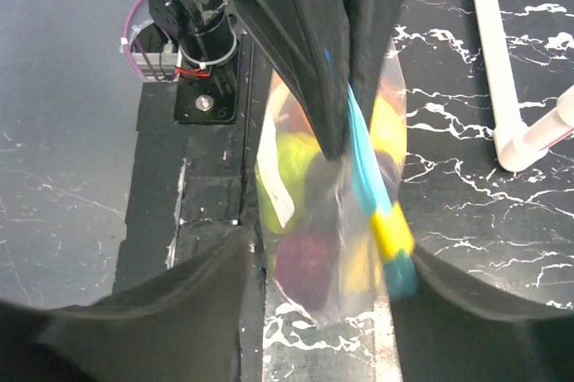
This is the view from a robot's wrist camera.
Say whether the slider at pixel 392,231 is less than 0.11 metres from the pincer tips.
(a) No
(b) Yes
b
